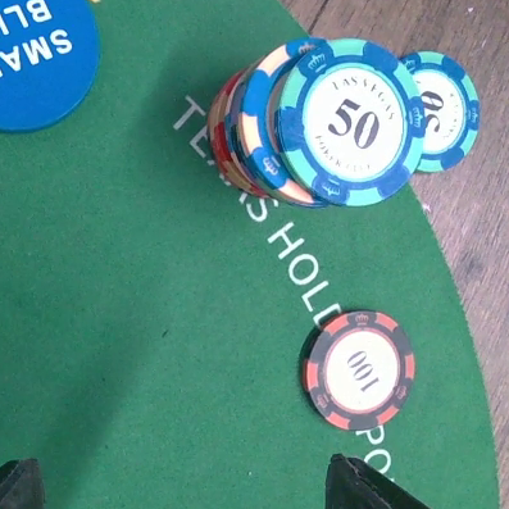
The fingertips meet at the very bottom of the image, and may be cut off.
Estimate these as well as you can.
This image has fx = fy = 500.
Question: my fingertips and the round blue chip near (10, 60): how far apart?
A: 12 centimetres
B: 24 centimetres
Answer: A: 12 centimetres

